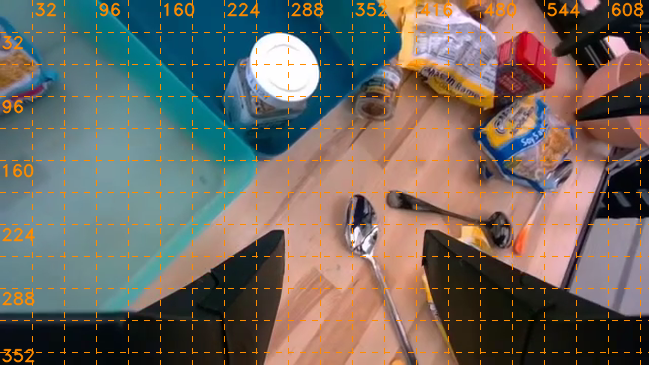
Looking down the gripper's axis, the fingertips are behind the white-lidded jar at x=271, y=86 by 0.109m.
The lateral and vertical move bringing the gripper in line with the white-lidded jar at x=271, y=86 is 0.044m to the left and 0.044m up.
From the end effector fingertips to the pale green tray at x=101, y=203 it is 0.223m.
